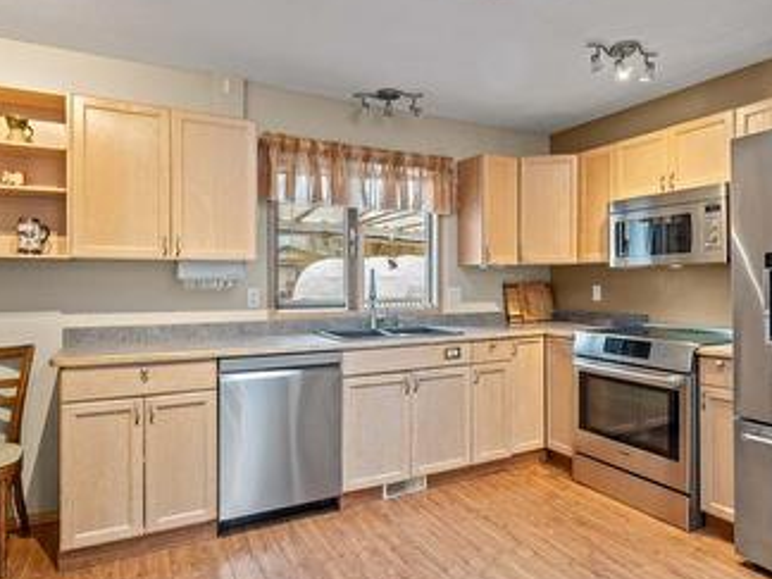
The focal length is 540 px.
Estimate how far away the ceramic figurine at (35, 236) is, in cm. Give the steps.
Edge pixels: (33, 217), (33, 255)
Physical size ≈ 19.6 cm
Apparent size = 255 − 217 = 38 px
Distance from the camera = focal length × physical size / apparent size = 540 × 19.6 / 38 = 278.5 cm
